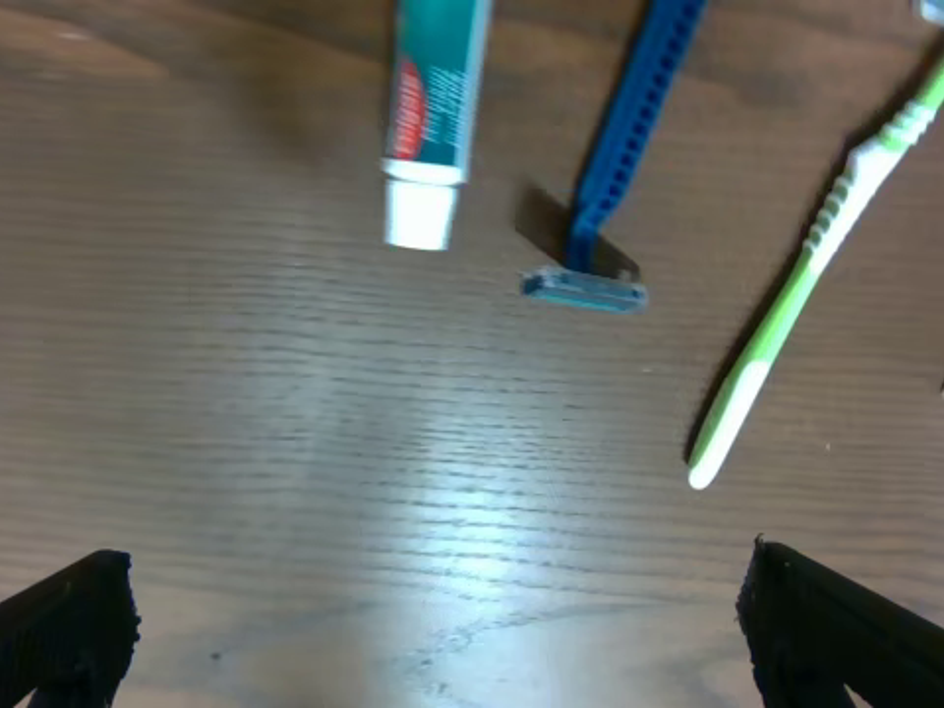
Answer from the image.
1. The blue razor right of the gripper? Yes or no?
yes
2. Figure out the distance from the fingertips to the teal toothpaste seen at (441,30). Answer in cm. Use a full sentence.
The gap from the gripper tips to the teal toothpaste is around 12.7cm.
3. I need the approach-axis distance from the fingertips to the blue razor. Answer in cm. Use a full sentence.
The axial distance from the jaws to the blue razor is 9.8cm.
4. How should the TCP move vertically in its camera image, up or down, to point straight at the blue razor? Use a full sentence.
To aim directly at the blue razor, the end effector must shift, in its own camera frame, up.
